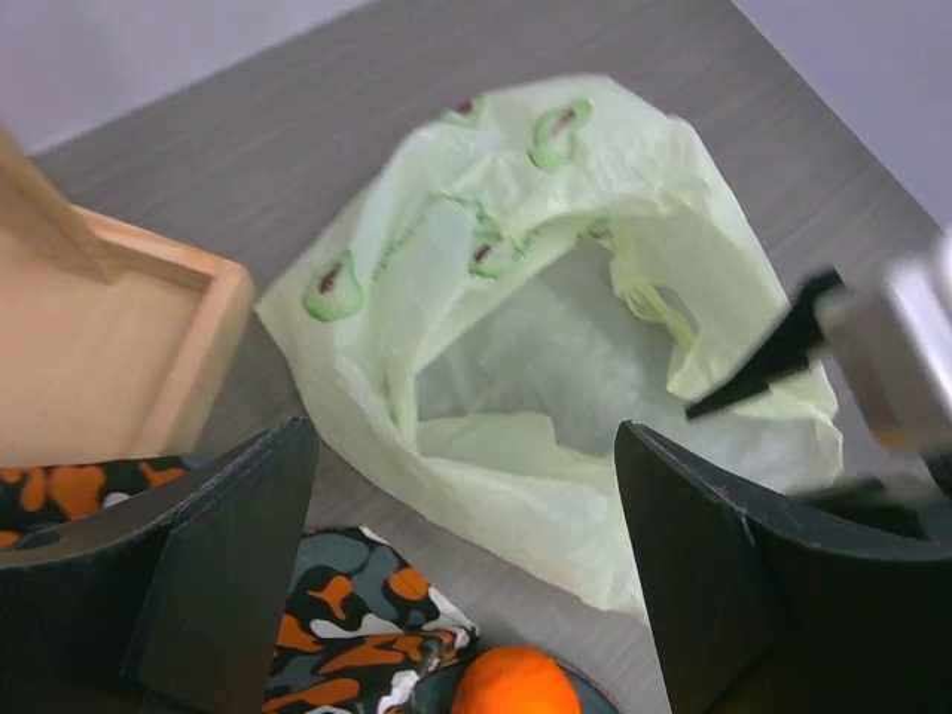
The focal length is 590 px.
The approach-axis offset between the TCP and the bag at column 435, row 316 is 147 millimetres.
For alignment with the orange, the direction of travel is right.
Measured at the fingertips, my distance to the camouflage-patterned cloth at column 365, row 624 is 277 millimetres.
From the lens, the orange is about 329 millimetres away.
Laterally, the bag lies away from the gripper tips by 19 millimetres left.
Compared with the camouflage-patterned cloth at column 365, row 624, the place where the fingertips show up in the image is higher.
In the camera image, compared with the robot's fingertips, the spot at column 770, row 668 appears lower.
